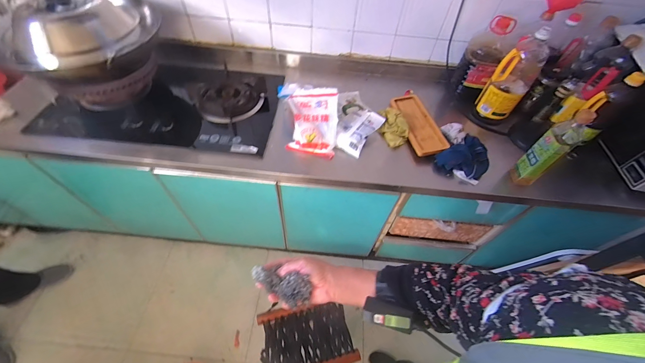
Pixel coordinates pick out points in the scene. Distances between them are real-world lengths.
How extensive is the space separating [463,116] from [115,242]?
5.966 ft

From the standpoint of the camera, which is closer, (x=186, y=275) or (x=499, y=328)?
(x=499, y=328)

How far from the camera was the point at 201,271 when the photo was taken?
137.3cm

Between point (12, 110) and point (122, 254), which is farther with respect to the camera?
point (122, 254)

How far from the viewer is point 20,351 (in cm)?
115.9

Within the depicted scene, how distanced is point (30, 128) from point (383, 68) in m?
1.280

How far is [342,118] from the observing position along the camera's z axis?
0.903m

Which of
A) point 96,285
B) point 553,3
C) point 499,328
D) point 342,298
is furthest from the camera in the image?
point 96,285

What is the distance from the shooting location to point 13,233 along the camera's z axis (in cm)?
145.5

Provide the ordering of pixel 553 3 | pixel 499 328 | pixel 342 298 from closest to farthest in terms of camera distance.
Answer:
pixel 499 328 < pixel 342 298 < pixel 553 3

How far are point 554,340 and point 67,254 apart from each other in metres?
1.955

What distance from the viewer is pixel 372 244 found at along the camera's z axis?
1.316 meters

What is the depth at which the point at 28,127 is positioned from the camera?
0.874 m

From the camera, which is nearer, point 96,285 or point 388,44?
point 388,44

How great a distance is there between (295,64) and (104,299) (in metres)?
1.444

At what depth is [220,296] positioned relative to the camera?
129.8 centimetres

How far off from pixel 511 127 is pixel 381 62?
0.592 m

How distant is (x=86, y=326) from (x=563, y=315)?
1.716m

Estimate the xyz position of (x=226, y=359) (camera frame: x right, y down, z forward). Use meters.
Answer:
(-0.417, 0.773, 1.177)

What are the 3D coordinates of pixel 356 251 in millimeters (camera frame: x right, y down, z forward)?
(176, 367, 1418)

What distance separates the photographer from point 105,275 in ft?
4.477

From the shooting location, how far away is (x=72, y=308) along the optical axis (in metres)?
1.267

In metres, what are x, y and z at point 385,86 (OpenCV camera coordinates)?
(0.268, -0.405, 1.151)
